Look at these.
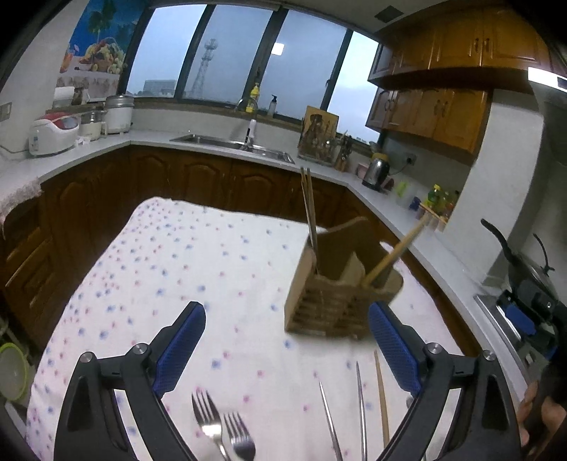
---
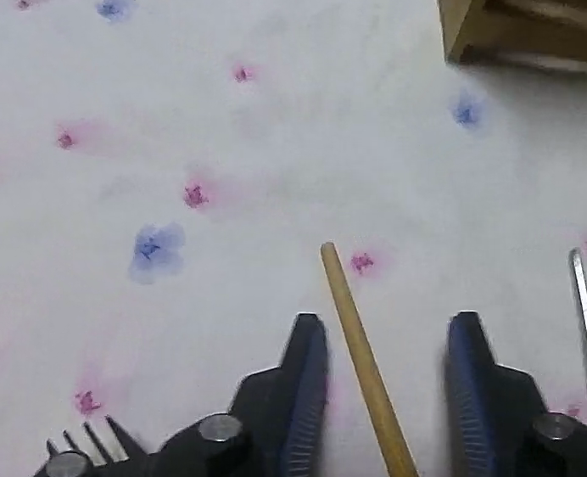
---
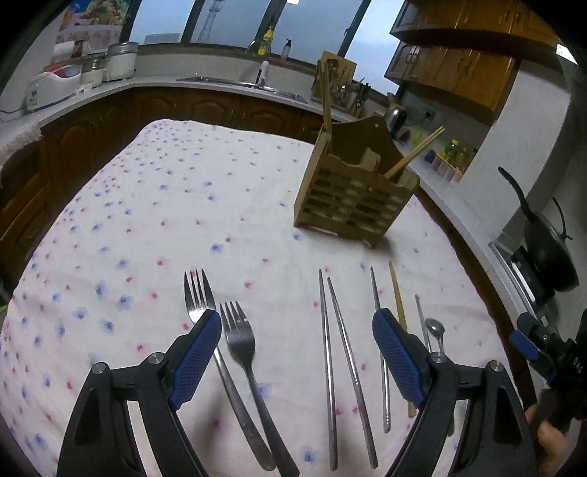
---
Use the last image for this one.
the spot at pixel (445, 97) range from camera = 97.9 centimeters.
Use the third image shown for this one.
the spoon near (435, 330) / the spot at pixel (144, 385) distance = 32.3 centimeters.
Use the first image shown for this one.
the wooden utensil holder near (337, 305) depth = 31.9 centimeters.
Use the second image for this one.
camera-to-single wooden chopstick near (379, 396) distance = 13.4 centimeters.
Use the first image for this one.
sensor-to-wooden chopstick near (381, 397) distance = 26.1 centimeters.
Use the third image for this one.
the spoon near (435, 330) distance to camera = 25.5 centimeters.
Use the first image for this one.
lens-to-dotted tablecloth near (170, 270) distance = 37.6 centimeters.
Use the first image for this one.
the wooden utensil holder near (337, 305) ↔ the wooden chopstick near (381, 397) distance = 17.8 centimeters.
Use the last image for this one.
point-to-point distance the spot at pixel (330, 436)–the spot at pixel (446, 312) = 26.1 centimeters.
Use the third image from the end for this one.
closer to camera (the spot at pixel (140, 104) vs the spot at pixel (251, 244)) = The spot at pixel (251, 244).
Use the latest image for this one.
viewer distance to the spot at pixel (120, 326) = 15.3 centimeters.
